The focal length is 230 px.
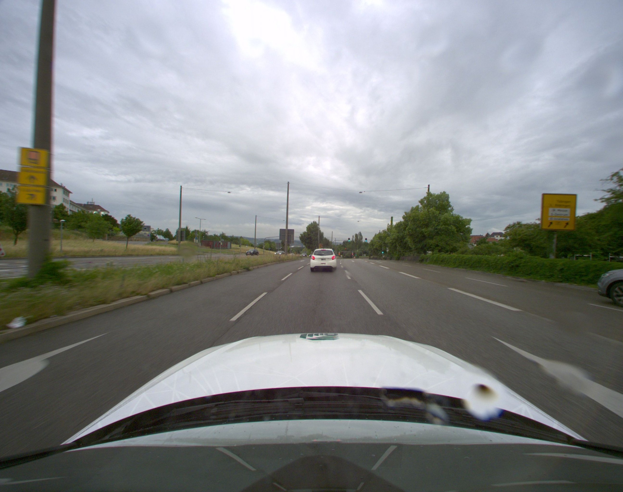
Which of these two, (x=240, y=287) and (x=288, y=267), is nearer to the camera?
(x=240, y=287)

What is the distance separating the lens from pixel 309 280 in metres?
10.5

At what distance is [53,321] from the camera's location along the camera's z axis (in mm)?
4474

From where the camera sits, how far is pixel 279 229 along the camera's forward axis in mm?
36947

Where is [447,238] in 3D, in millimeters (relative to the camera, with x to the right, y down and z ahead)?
(15359, -716, 27179)

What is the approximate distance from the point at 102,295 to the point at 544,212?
19.6 metres

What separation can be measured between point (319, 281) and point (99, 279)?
24.4ft

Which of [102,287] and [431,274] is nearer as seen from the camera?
[102,287]

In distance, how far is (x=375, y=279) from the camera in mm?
10573

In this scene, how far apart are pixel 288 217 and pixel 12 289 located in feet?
106

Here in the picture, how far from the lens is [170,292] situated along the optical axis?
7.90 metres

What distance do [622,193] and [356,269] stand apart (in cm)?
1330

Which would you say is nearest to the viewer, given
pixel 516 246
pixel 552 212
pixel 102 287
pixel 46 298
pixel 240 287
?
pixel 46 298

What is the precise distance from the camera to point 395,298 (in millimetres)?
6654

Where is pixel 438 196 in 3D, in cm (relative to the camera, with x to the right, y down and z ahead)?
(1638, -633, 3127)

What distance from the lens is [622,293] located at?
6642 mm

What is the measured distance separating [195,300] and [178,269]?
467 centimetres

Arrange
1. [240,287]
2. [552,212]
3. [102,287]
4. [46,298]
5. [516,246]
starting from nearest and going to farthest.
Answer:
1. [46,298]
2. [102,287]
3. [240,287]
4. [552,212]
5. [516,246]

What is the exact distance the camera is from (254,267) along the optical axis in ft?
56.0

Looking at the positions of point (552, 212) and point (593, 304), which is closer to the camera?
point (593, 304)

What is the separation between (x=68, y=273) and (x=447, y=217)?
101 ft

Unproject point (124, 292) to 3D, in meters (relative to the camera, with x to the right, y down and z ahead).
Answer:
(-5.47, 1.33, 6.66)

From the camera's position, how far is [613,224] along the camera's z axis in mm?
10743
